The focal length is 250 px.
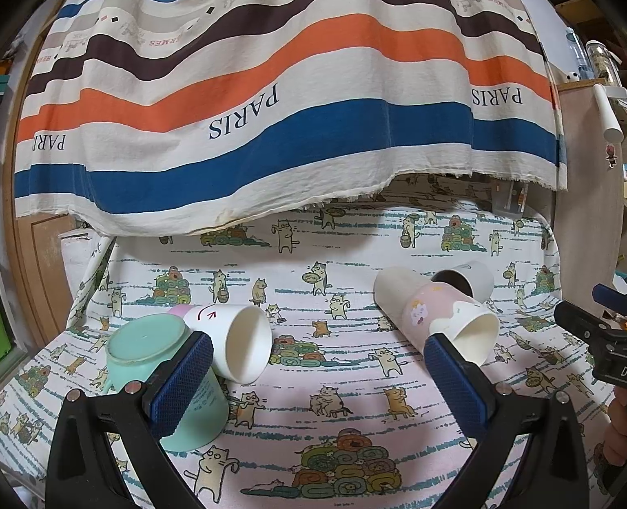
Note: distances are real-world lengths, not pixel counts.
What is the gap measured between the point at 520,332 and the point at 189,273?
0.54 meters

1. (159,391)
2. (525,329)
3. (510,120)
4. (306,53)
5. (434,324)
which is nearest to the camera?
(159,391)

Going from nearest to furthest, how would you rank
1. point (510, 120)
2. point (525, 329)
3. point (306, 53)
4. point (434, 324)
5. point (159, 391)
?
point (159, 391)
point (434, 324)
point (306, 53)
point (525, 329)
point (510, 120)

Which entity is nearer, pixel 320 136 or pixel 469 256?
pixel 320 136

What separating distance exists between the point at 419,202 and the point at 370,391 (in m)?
0.37

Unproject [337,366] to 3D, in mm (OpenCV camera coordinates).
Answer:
(26, 122, 253)

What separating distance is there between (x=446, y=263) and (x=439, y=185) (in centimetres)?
23.1

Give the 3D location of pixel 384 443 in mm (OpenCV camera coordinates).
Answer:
(56, 149, 151)

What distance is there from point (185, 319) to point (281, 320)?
15.3 cm

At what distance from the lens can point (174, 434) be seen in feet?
0.41

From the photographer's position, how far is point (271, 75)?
27.3 centimetres

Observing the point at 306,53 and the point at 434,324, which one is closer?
the point at 434,324

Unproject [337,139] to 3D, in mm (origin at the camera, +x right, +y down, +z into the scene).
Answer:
(25, -125, 253)

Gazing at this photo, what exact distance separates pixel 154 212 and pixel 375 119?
0.31 meters

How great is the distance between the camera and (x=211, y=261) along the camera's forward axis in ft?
1.24

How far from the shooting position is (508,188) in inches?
14.71

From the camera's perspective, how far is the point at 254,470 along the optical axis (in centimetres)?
12.8

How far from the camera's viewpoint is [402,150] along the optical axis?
1.082 feet

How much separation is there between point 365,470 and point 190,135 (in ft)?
1.45

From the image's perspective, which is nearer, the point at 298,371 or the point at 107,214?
the point at 298,371

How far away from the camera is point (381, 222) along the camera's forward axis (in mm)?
380

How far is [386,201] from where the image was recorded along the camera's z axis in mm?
439

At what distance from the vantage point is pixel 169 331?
0.16m
